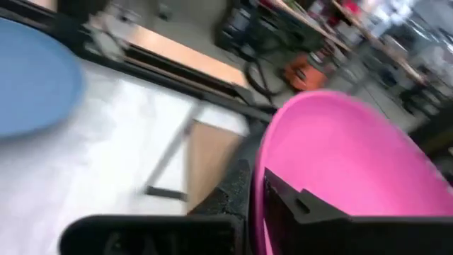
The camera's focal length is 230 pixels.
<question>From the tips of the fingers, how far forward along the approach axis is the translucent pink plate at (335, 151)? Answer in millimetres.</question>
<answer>54</answer>
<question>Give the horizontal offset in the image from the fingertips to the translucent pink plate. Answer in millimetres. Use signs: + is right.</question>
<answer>+69</answer>
